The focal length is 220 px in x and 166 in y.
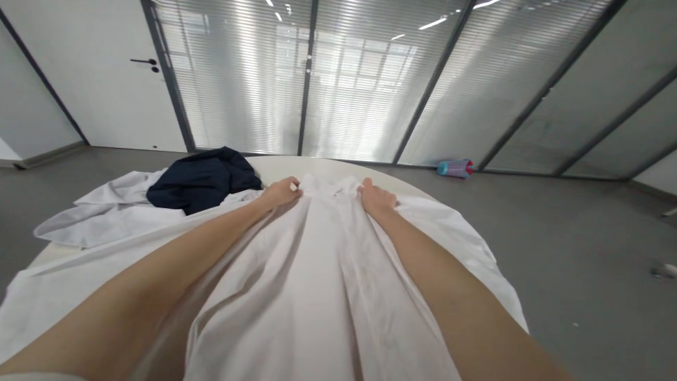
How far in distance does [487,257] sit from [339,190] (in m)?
0.342

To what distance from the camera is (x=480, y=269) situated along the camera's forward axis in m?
0.395

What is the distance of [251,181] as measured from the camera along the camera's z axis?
1.734 feet

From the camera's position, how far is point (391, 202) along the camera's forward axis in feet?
1.696

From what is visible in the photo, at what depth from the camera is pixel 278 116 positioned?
5084mm

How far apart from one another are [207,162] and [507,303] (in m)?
0.697

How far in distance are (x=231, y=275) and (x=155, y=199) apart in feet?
1.007

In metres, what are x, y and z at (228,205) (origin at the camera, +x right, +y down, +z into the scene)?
(-0.233, 0.041, 0.449)

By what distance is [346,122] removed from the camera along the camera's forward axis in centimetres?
601.9

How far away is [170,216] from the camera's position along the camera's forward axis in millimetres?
400

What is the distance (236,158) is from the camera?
61.7cm

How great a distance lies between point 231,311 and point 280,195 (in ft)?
0.846

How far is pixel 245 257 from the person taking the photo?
31.1 cm

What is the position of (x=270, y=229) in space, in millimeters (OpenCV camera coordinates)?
(-118, 89, 374)

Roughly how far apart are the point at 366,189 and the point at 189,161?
1.535 feet

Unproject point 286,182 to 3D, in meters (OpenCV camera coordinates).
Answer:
(-0.119, -0.024, 0.489)

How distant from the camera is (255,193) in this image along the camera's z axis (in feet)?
1.650
